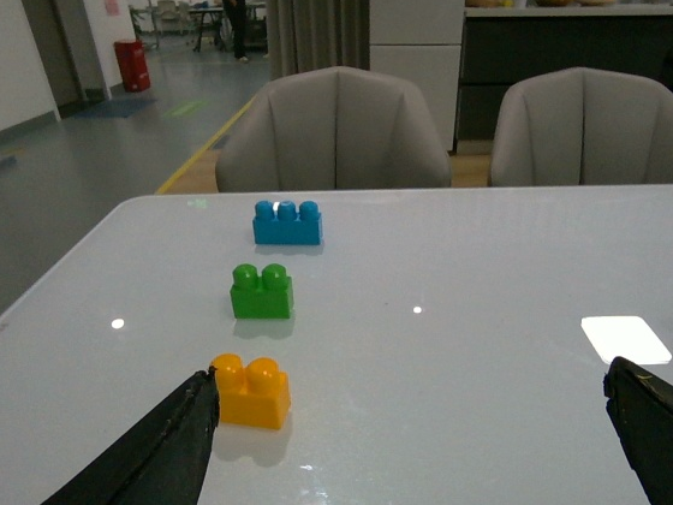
1. Let me know whether point (x=494, y=452) is farther from the camera than 0.9 metres. Write 1 for yes and 0 for no.
0
2. Depth of point (x=307, y=318) from the viewer in metres?
0.553
3. point (x=454, y=299) vs point (x=490, y=372), which is further away
point (x=454, y=299)
4. Find which of point (x=239, y=237) and point (x=364, y=346) lies farther from the camera.
point (x=239, y=237)
